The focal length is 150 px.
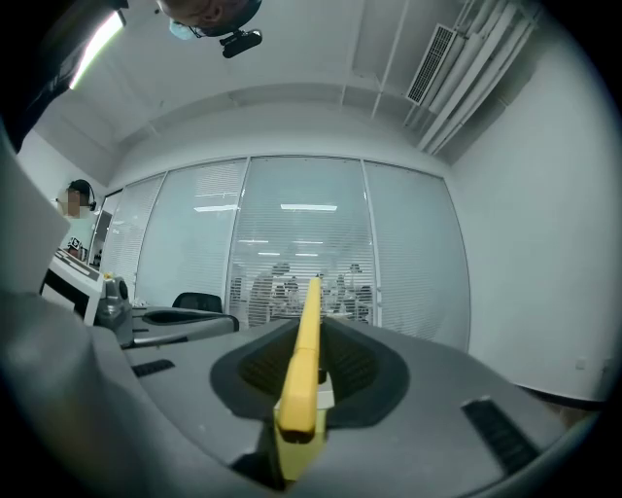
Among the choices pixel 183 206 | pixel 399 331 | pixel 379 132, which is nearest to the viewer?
pixel 399 331

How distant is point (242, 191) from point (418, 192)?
1581 mm

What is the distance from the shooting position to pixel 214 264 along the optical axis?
949mm

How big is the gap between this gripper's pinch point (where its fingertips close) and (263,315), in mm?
950

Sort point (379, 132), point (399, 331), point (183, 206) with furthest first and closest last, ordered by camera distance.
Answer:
point (379, 132) > point (183, 206) > point (399, 331)

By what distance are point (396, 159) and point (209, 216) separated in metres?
1.827

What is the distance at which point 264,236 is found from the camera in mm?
1022

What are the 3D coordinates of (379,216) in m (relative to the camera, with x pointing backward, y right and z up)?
(-1.075, 0.533, 0.243)

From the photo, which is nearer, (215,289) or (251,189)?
(215,289)

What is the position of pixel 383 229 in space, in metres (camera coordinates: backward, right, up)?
(-1.050, 0.550, 0.140)

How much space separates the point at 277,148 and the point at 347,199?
833mm

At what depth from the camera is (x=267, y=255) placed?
99.3cm

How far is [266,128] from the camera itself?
4.218 feet

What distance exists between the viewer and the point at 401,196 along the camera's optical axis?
1.130 metres

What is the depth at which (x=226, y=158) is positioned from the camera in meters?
1.173

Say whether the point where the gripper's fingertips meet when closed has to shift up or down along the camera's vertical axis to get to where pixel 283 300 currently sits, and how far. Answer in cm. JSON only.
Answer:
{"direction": "down", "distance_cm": 29.8}

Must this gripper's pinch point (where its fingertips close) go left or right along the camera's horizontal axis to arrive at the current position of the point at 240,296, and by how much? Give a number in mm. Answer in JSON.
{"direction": "left", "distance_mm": 484}

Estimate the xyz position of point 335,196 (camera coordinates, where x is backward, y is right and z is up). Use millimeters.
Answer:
(-1112, 190, 399)

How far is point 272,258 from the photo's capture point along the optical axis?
38.97 inches

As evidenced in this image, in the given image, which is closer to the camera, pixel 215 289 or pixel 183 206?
pixel 215 289

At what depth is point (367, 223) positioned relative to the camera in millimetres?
1064

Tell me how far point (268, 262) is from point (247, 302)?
1.029 ft

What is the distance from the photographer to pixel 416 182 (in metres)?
1.182

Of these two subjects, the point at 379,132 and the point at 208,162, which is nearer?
the point at 208,162

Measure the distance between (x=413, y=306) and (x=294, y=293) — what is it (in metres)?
0.879

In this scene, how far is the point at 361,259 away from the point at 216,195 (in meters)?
1.280

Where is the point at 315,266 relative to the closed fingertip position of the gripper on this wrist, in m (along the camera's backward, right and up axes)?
(-0.877, 0.032, -0.080)
